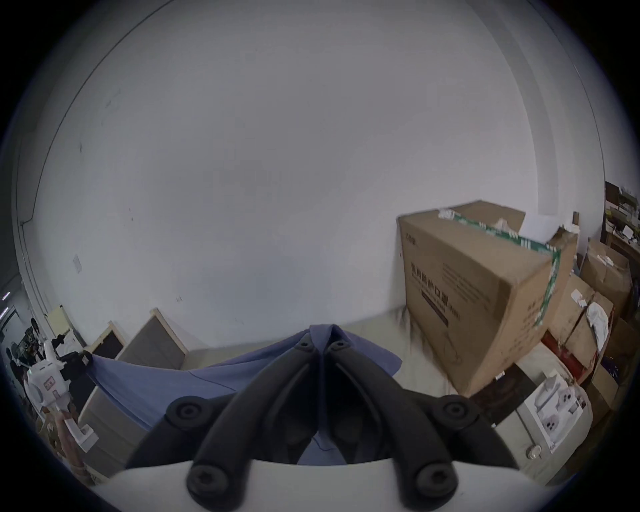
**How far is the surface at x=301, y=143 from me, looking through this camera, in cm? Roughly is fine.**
It's about 67 cm away.

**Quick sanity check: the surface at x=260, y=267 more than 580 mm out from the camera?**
yep

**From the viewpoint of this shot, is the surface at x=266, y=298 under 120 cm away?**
yep

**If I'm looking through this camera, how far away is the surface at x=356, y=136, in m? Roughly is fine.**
0.67 m, roughly.

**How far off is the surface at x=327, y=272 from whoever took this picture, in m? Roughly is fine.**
I'd say 0.89 m.

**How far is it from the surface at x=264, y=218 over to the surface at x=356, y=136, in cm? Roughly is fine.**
Roughly 52 cm.

